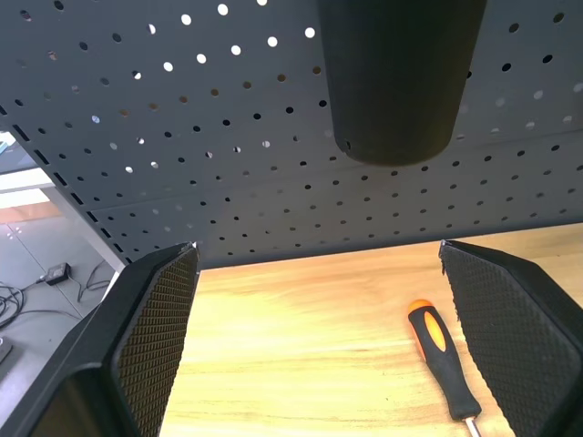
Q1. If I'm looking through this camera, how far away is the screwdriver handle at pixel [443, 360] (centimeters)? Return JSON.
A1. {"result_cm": 25.5}

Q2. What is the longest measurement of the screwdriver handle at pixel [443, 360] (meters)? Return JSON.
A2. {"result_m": 0.088}

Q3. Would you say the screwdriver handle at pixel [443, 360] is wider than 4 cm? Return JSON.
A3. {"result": false}

